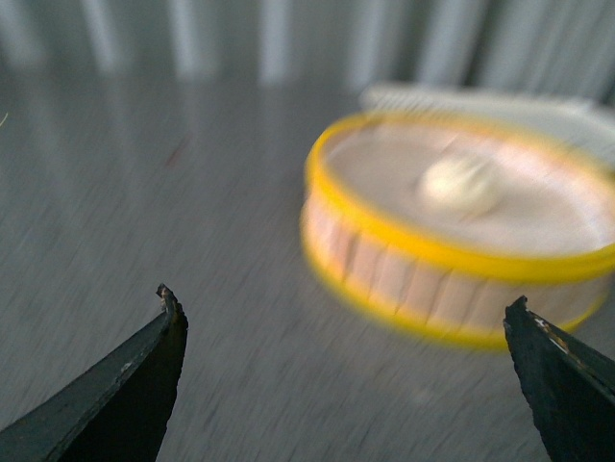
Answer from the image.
Horizontal alignment with the yellow-rimmed steamer basket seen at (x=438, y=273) requires moving which way, left or right? Use a full sentence.
Compared with the jaws, the yellow-rimmed steamer basket is off to the right.
How far in front of the tool tip does the yellow-rimmed steamer basket sit along the gripper's pointing direction, ignoring sideways offset? Round it. Use a full sentence.
Moving straight along its axis, the tool tip reaches the level of the yellow-rimmed steamer basket after 3 inches.
